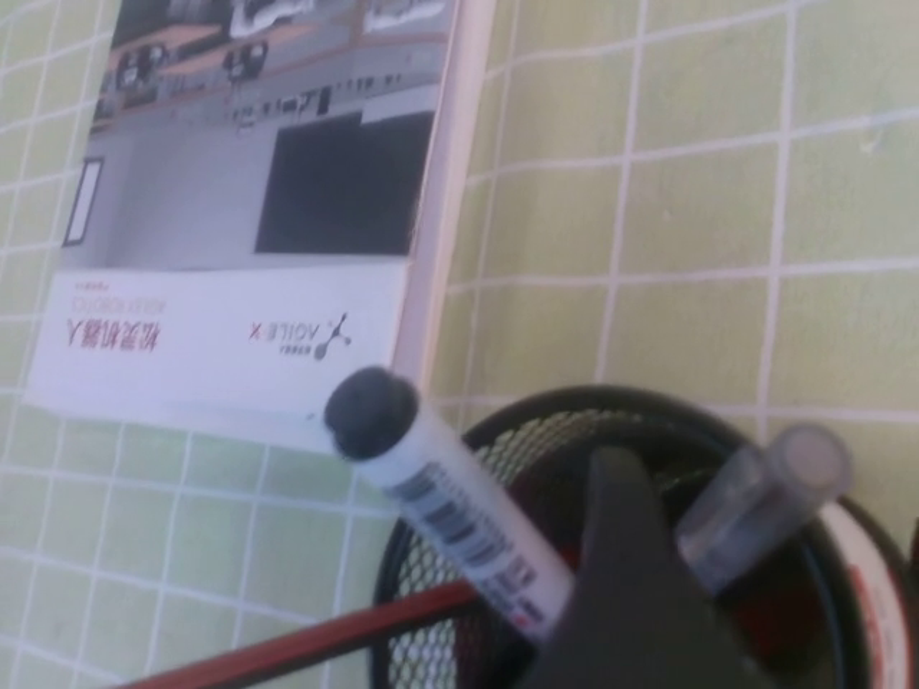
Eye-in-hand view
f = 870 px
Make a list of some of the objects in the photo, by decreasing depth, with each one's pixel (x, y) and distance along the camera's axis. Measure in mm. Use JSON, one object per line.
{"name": "red stick", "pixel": [339, 636], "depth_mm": 155}
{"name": "white marker pen", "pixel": [376, 419], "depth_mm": 133}

